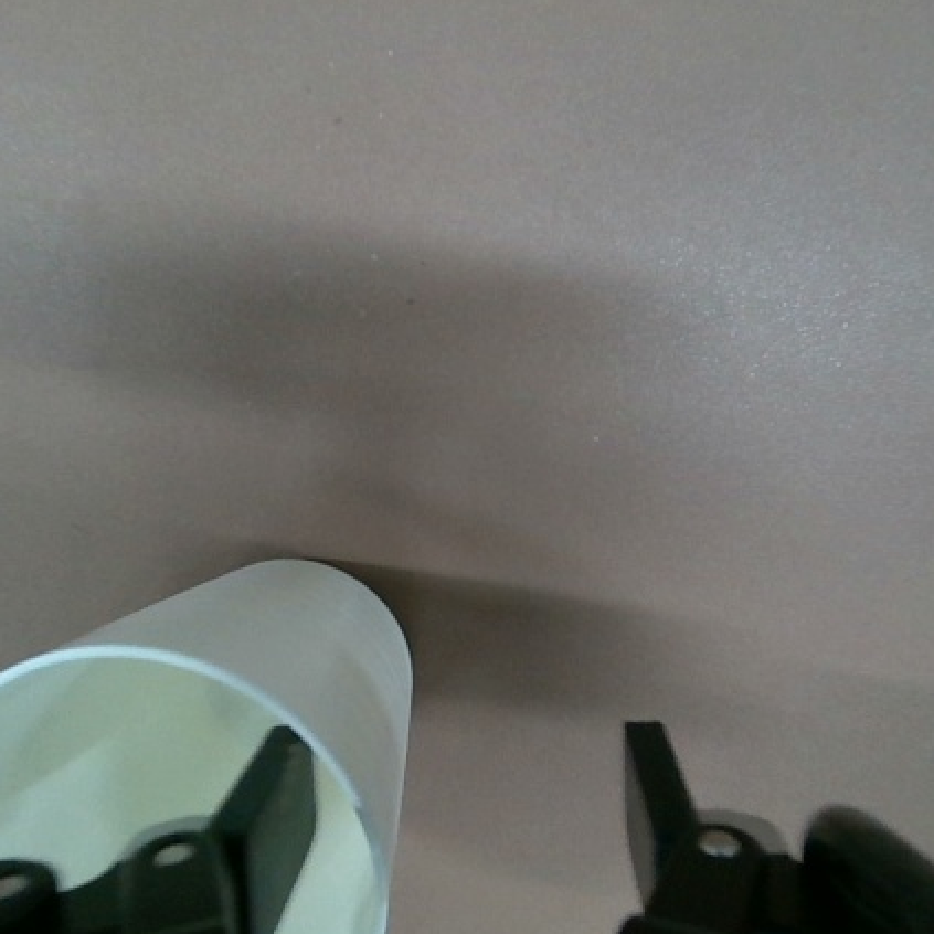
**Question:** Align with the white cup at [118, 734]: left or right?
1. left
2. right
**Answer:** 1.

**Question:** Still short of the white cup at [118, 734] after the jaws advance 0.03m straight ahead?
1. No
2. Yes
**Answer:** 1.

